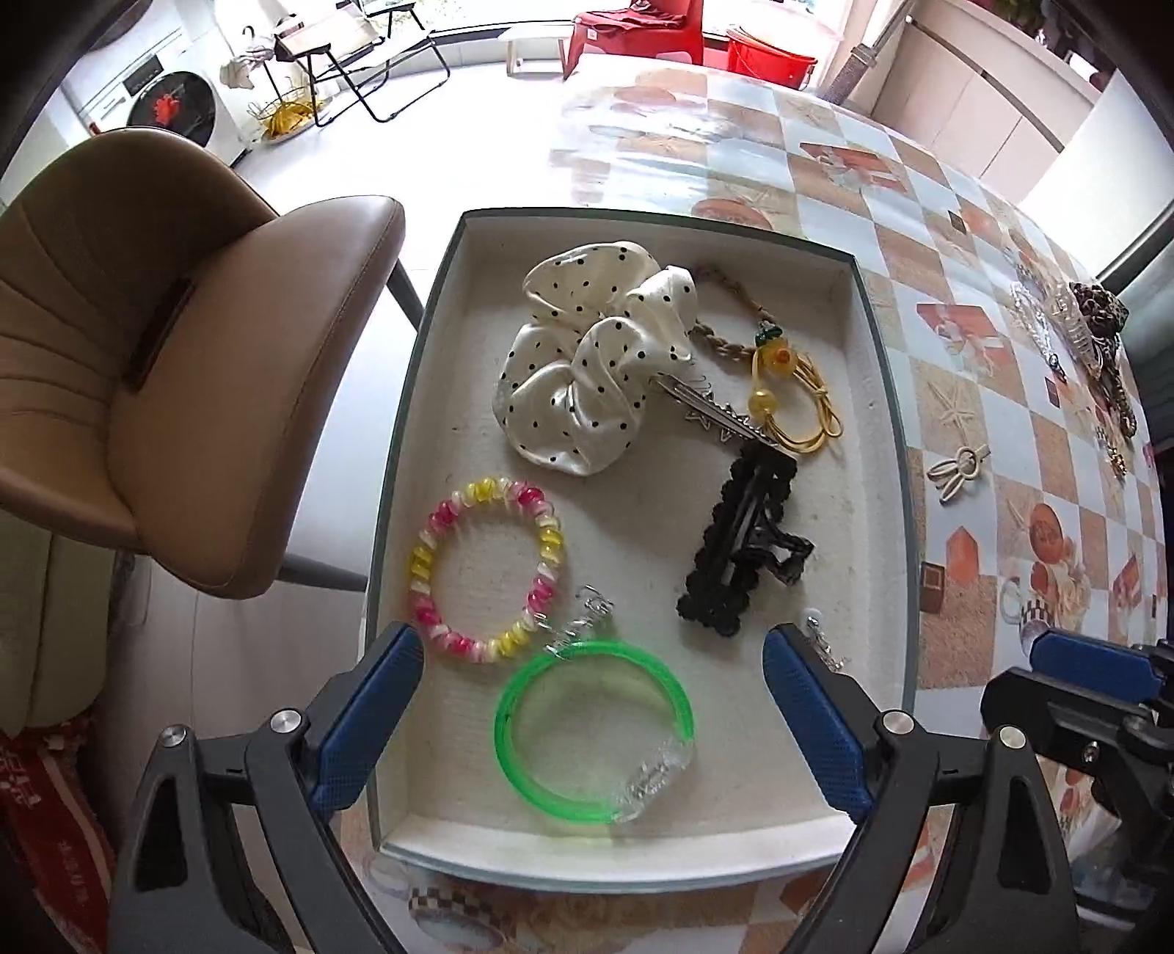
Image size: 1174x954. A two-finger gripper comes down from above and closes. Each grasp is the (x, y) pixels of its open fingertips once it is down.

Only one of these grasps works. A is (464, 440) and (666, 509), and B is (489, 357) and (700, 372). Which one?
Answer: B

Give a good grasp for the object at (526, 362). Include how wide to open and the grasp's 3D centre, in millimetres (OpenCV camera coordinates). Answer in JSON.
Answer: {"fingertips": [[497, 324], [703, 385]], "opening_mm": 89, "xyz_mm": [2, -61, 176]}

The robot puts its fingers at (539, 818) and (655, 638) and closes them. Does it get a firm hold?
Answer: Yes

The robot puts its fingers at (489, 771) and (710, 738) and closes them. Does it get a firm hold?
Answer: Yes

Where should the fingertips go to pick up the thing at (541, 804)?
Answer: [[481, 736], [706, 715]]

